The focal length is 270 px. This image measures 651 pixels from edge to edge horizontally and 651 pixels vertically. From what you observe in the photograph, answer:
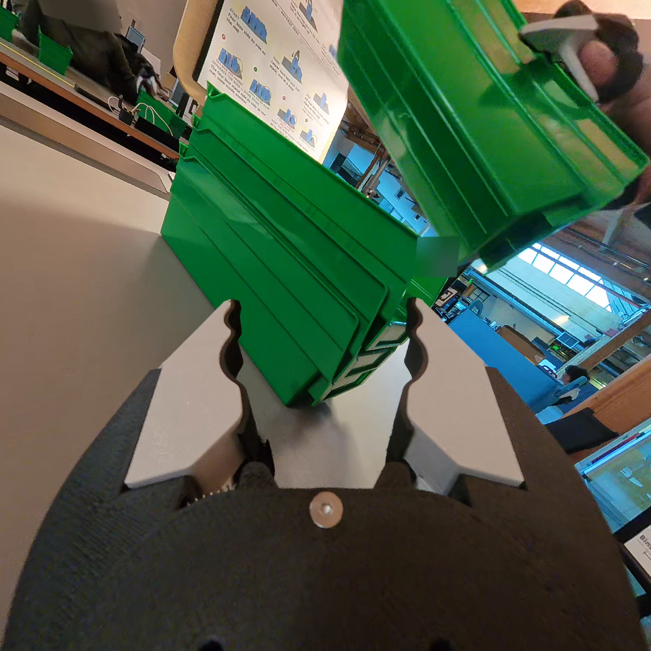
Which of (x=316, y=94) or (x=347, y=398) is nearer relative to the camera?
(x=347, y=398)

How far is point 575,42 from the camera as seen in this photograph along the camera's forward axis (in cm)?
19.7

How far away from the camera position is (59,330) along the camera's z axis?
6.33 inches

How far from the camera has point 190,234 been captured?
0.949 ft

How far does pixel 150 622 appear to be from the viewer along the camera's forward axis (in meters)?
0.039

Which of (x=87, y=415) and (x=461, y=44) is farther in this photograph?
(x=461, y=44)

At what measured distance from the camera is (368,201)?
184 mm

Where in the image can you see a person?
[571, 376]

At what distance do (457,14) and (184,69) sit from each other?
1.483 feet

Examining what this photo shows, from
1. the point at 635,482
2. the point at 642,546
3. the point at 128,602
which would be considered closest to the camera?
the point at 128,602

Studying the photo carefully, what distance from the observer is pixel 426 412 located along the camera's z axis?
0.073 meters

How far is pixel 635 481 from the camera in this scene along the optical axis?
12.869 feet

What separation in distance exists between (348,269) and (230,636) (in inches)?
7.02

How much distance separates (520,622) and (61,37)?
2532mm

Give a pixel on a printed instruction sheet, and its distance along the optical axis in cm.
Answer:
[282, 63], 52.3 cm

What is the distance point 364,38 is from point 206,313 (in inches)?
11.56

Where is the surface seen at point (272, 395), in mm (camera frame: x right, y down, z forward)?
(-45, 59, 231)

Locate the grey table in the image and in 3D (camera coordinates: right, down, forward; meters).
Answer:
[70, 299], at (-0.169, -0.017, 0.182)

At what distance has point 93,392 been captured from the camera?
14.6 centimetres

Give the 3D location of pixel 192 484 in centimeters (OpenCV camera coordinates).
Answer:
(-2.9, 3.5, 6.0)
